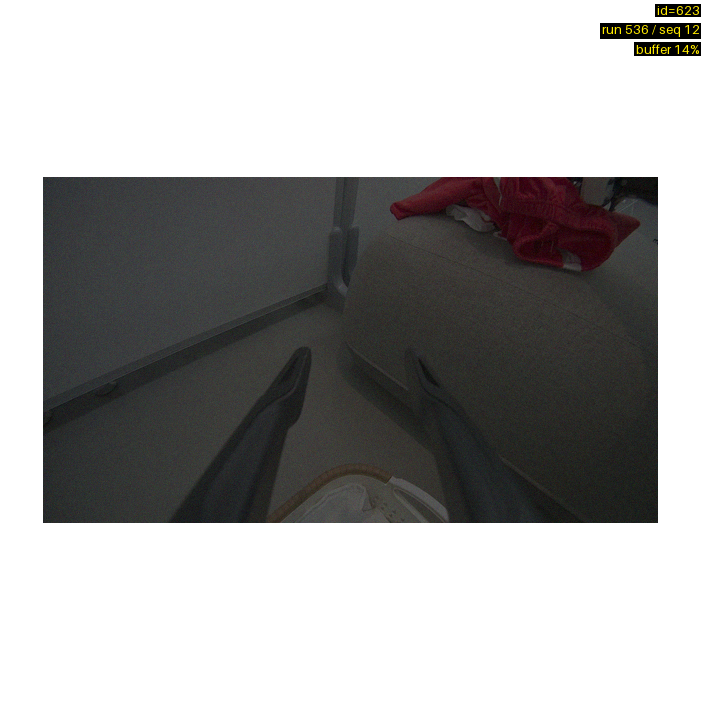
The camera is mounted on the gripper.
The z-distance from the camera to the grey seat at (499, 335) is 10.6 inches.
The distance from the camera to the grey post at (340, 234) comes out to 24.7 inches.
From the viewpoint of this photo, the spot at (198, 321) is 18.6 inches away.
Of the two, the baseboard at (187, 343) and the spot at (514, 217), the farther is the baseboard at (187, 343).
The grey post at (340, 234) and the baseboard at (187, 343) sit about 17.9 inches from each other.
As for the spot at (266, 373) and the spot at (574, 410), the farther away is the spot at (266, 373).
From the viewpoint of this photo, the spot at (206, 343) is 22.0 inches away.
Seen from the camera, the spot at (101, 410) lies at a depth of 15.8 inches.
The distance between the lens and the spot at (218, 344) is 22.1 inches.
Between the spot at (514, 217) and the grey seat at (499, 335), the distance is 5.8 inches.
